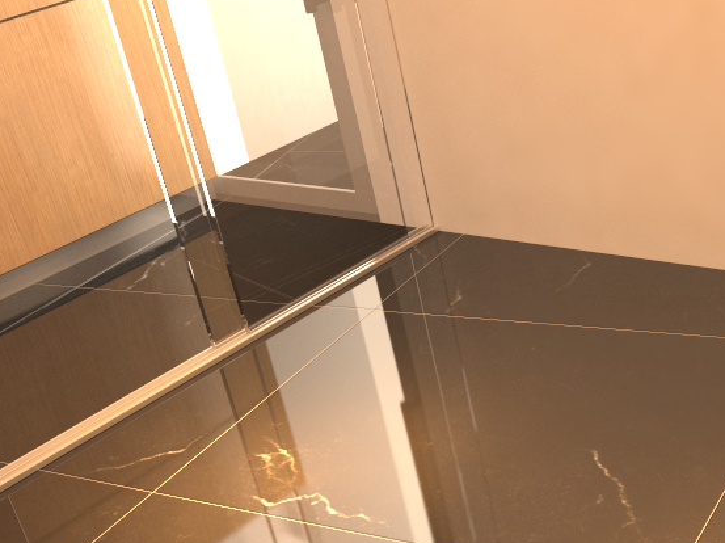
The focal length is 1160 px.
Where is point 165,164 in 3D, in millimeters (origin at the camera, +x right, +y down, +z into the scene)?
(-547, -296, 3343)

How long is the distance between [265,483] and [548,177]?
4.69 ft

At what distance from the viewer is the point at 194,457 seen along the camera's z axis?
300cm

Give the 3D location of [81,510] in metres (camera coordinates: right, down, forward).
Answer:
(-0.68, 0.59, 2.88)

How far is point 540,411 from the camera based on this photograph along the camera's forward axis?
9.25ft

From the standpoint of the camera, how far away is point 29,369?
3768 millimetres

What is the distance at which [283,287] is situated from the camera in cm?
366

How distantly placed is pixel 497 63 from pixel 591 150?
1.33ft

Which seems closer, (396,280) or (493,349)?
(493,349)

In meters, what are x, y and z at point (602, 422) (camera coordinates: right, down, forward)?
(0.57, 0.36, 2.70)

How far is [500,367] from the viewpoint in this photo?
307 cm

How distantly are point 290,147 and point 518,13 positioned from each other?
795 millimetres

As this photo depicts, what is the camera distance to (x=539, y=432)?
2730mm

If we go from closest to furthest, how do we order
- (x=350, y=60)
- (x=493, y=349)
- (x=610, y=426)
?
(x=610, y=426), (x=493, y=349), (x=350, y=60)

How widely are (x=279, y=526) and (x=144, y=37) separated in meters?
1.42

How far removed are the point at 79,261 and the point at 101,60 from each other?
77 cm

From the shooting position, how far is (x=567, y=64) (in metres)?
3.42

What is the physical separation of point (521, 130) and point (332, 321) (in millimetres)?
842

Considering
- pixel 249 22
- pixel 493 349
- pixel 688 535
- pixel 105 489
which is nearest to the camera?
pixel 688 535

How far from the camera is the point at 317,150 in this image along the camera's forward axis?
12.1 feet

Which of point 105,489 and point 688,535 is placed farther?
point 105,489

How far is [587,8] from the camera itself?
3.29 meters

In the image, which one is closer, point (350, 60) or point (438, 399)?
point (438, 399)
